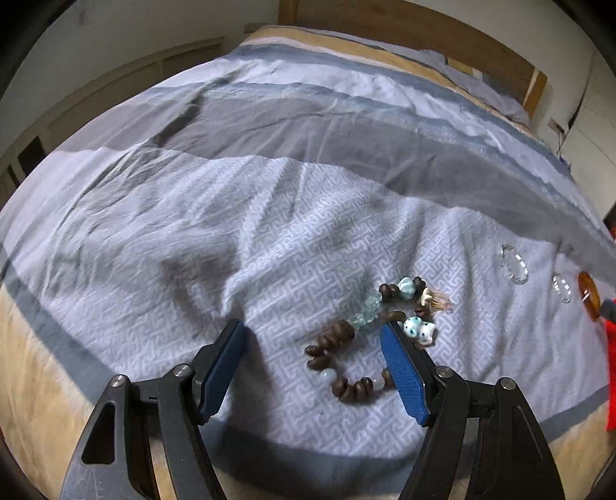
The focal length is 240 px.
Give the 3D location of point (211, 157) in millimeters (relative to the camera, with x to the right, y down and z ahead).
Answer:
(-87, -89, 176)

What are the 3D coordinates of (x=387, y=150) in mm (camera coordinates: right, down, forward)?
(74, -111, 210)

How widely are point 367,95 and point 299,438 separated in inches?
18.15

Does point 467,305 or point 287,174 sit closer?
point 467,305

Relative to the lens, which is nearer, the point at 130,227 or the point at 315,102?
the point at 130,227

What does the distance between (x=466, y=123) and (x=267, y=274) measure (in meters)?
0.534

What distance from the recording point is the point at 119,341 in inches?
3.31

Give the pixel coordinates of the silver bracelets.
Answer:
(514, 265)

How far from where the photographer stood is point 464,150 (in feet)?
0.846

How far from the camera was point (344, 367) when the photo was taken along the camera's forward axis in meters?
0.098

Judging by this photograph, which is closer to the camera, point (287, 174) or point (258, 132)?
point (287, 174)

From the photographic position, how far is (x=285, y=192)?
155mm

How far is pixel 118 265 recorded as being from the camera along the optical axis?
0.348 ft

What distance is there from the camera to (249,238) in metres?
0.133

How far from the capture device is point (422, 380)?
0.217 ft

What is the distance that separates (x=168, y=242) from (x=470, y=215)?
0.231 metres

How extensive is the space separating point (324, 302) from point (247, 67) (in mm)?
623

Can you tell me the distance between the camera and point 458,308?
0.393 ft
